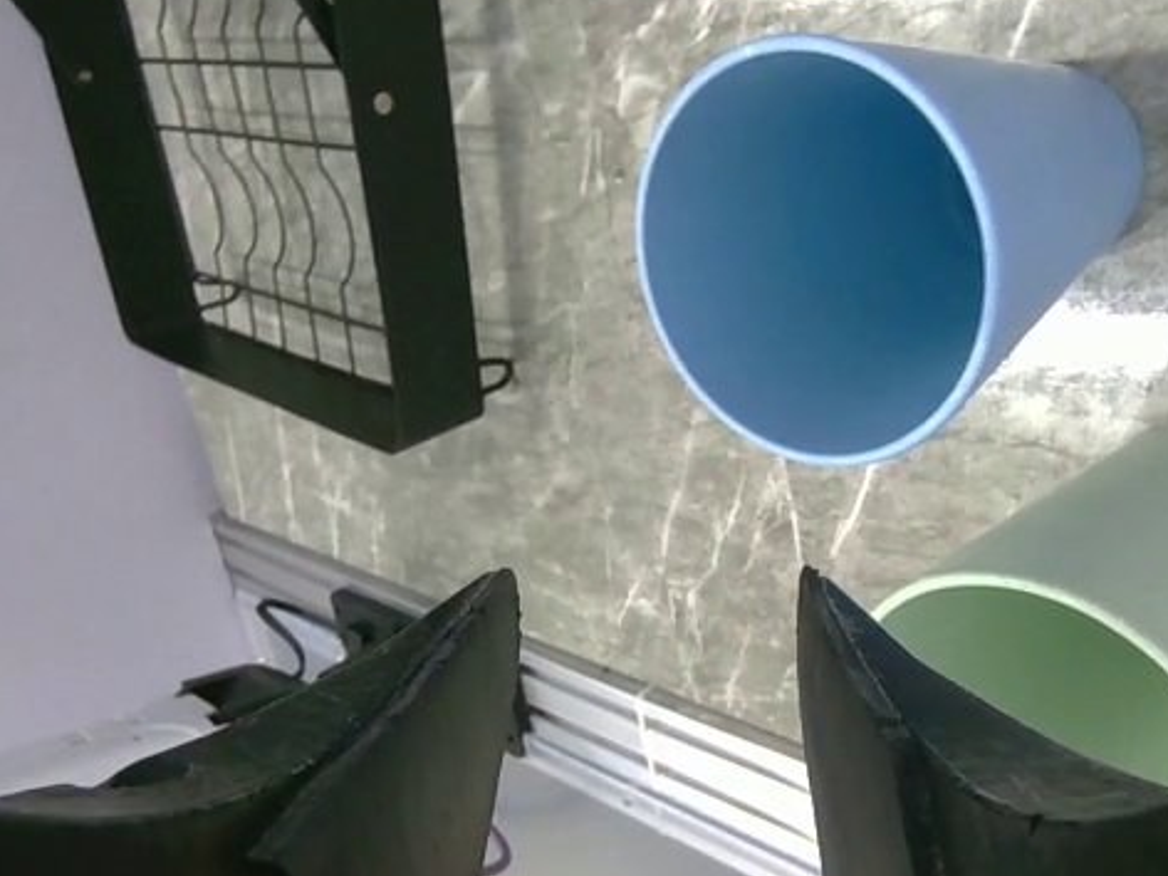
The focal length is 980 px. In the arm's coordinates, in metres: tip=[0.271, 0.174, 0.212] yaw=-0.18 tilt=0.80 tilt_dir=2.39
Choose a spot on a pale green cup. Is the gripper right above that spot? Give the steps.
Pale green cup: pixel (1117, 617)
Where the gripper would land: (901, 438)
Error right in the picture ~ 0.049 m
Error up in the picture ~ -0.023 m
Picture right, in the arm's axes = (cos(yaw), sin(yaw)) = (cos(-0.18), sin(-0.18)) = (0.984, -0.179)
Picture up, in the arm's axes = (-sin(yaw), cos(yaw)) = (0.179, 0.984)
Move = error right * picture right + error up * picture up = 0.049 * (0.984, -0.179) + (-0.023) * (0.179, 0.984) = (0.044, -0.031) m
Target = tip + move = (0.271, 0.174) + (0.044, -0.031) = (0.315, 0.143) m
Distance to move = sqrt(0.044**2 + (-0.031)**2) = 0.054 m
Lined up (within 0.02 m)? 0.054 >= 0.02, so no
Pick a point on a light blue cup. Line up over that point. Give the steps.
Light blue cup: pixel (862, 214)
Where the gripper would land: (901, 438)
Error right in the picture ~ -0.056 m
Error up in the picture ~ 0.024 m
Picture right, in the arm's axes = (cos(yaw), sin(yaw)) = (cos(-0.18), sin(-0.18)) = (0.984, -0.179)
Picture up, in the arm's axes = (-sin(yaw), cos(yaw)) = (0.179, 0.984)
Move = error right * picture right + error up * picture up = -0.056 * (0.984, -0.179) + 0.024 * (0.179, 0.984) = (-0.051, 0.034) m
Target = tip + move = (0.271, 0.174) + (-0.051, 0.034) = (0.220, 0.208) m
Distance to move = sqrt((-0.051)**2 + 0.034**2) = 0.061 m
Lined up before moving (within 0.02 m)? 0.061 >= 0.02, so no
